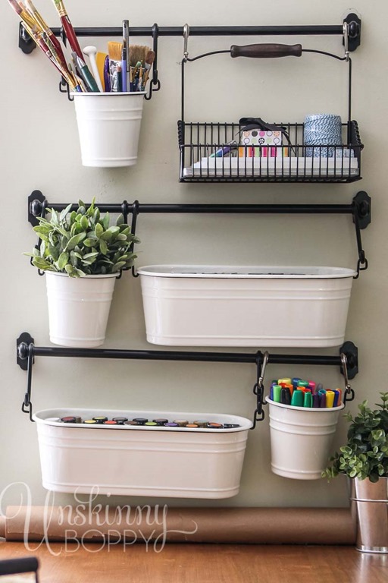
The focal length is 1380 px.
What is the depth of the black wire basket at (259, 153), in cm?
221.0
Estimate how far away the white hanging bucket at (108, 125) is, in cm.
223.5
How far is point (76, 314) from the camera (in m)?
2.23
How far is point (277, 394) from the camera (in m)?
2.25
